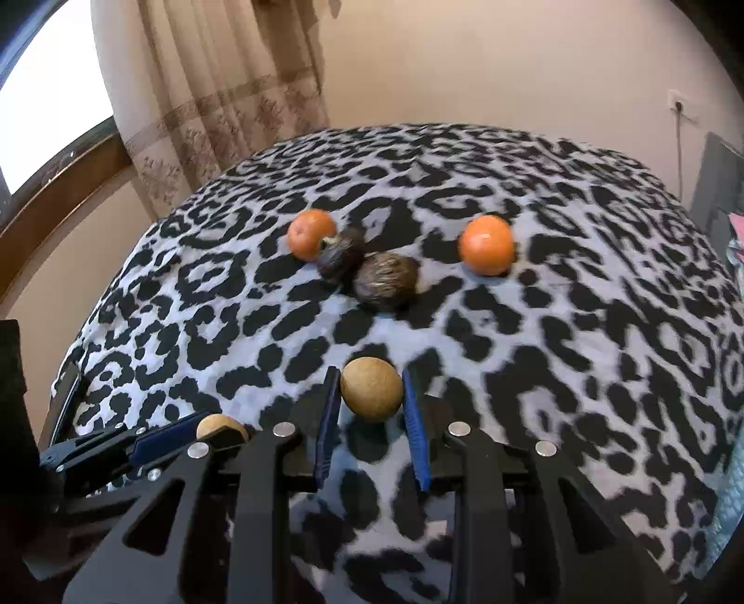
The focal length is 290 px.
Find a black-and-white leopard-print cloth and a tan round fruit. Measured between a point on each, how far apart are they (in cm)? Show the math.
Black-and-white leopard-print cloth: pixel (605, 349), depth ~ 12.7 cm
Tan round fruit: pixel (370, 382), depth ~ 11.2 cm
Gap across the image ~ 14.2 cm
Depth gap = 12.7 - 11.2 = 1.5 cm
Straight-line distance = sqrt(gap across the image**2 + depth gap**2) = sqrt(14.2**2 + 1.5**2) = 14.3 cm
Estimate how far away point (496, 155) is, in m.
0.30
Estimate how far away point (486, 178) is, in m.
0.26
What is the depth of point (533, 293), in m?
0.16
